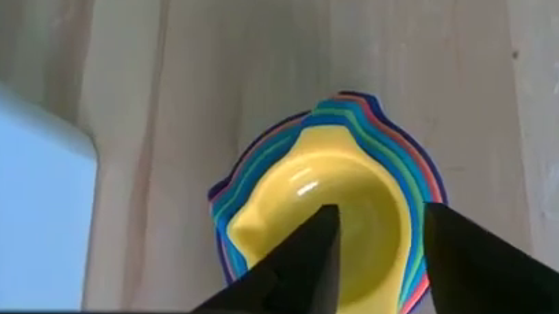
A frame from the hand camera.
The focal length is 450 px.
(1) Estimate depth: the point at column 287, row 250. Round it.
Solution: 8 cm.
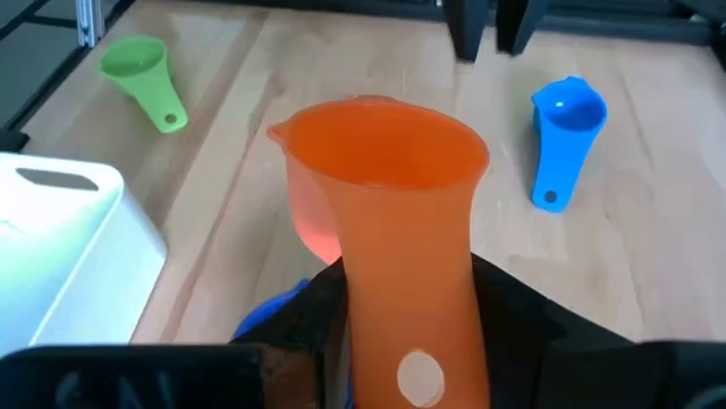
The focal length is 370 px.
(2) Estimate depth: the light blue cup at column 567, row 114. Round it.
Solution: 35 cm.
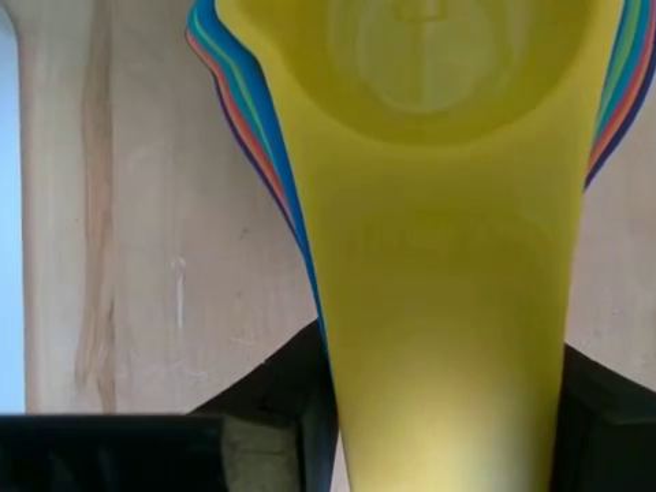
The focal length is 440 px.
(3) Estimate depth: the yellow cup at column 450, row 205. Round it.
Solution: 6 cm.
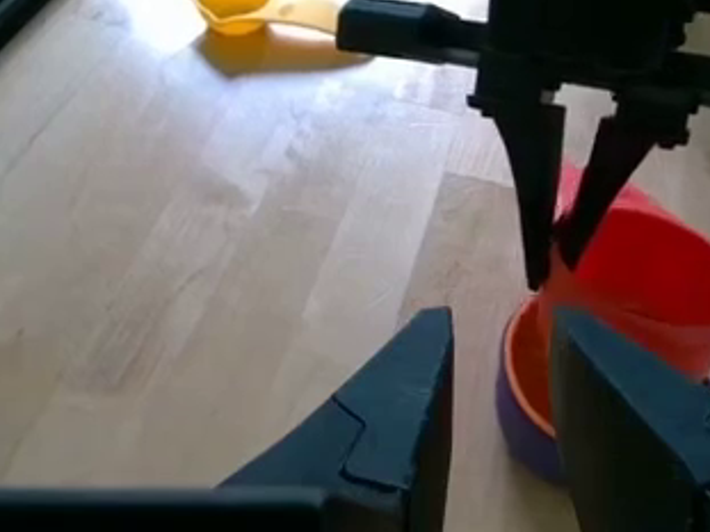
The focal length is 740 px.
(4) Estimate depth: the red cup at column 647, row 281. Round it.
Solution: 29 cm.
